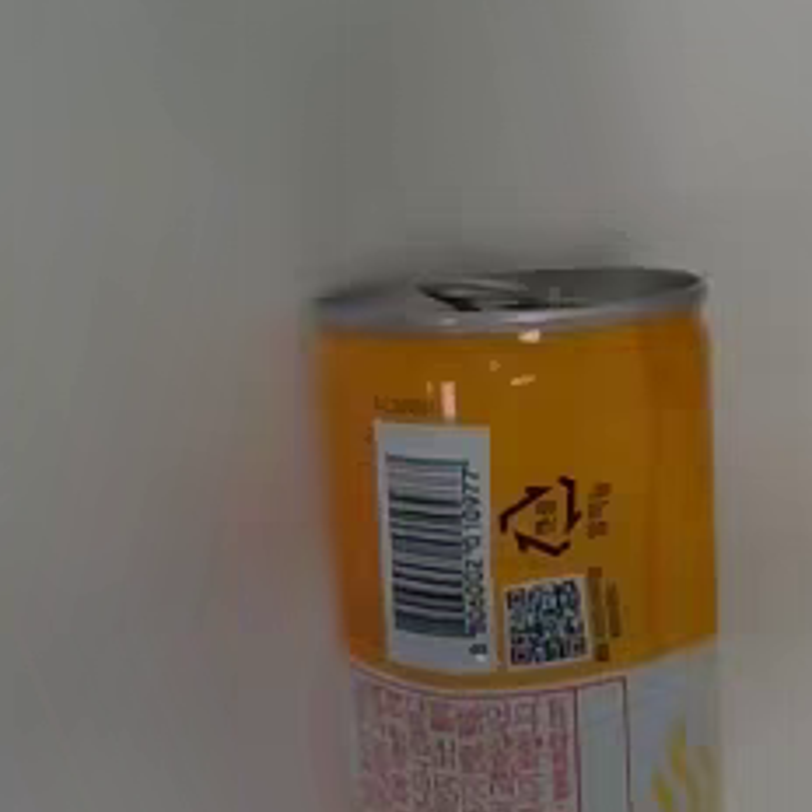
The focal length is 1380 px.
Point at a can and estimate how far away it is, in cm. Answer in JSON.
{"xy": [519, 523], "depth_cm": 16.2}
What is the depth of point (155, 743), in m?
0.200
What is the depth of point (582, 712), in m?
0.167
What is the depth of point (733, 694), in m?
0.242
